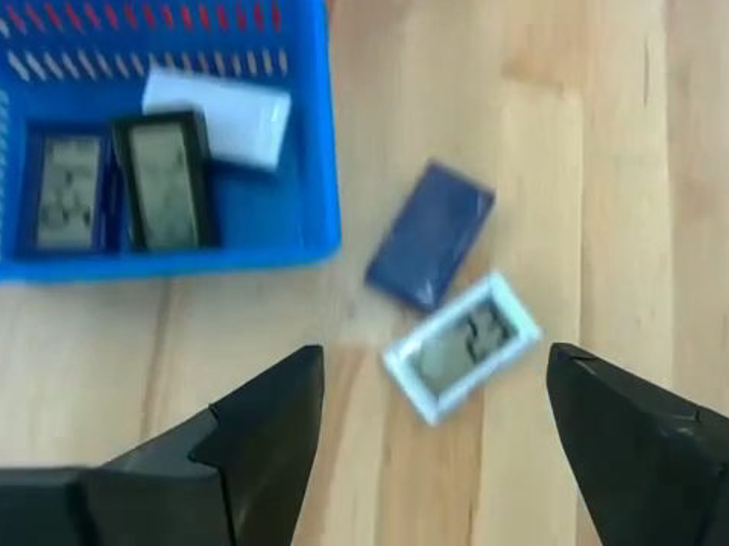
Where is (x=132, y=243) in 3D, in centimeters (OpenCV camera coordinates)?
(-9.5, -1.2, 20.9)

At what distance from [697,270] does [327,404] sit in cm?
19.1

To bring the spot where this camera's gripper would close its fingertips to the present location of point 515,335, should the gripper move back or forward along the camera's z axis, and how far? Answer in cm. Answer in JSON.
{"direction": "forward", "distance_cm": 10.0}

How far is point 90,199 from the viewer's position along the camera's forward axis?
0.696 ft

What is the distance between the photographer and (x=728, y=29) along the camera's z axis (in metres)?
0.259

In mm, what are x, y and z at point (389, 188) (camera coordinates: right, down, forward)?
(12, -40, 233)

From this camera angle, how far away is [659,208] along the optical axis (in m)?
0.237

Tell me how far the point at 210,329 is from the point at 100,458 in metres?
0.067

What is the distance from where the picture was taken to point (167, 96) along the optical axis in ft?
0.713

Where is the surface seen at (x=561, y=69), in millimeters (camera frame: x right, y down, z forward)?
(103, -107, 250)

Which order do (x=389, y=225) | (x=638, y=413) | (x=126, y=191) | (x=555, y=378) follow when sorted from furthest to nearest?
(x=389, y=225)
(x=126, y=191)
(x=555, y=378)
(x=638, y=413)

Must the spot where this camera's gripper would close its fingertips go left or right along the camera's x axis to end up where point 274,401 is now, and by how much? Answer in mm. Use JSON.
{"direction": "left", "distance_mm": 31}

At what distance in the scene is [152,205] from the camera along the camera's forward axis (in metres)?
0.205

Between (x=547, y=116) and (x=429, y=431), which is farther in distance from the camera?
(x=547, y=116)

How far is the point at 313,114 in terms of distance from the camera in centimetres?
18.6

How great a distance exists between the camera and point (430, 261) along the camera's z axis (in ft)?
0.690

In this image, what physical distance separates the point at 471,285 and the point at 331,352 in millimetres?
71

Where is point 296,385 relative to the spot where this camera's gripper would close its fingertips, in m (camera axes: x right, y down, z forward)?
(-0.028, -0.001, -0.025)

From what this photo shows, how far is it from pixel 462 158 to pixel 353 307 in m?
0.090

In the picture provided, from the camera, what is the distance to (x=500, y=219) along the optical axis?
23.3cm

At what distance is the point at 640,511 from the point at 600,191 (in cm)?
19.9

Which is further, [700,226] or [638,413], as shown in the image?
[700,226]

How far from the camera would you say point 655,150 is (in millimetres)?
243

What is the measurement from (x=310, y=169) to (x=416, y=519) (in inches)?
6.11

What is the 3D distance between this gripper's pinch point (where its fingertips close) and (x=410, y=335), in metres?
0.098

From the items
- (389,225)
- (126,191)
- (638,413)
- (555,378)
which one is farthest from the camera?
(389,225)

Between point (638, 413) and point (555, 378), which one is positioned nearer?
point (638, 413)
